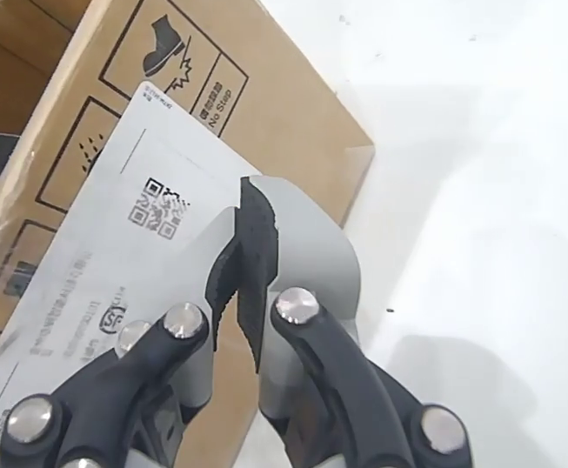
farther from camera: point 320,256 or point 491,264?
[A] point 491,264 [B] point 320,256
A

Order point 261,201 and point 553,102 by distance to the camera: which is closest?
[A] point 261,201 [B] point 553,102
A

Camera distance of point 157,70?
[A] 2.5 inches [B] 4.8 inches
B

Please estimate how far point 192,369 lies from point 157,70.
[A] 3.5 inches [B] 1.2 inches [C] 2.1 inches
A

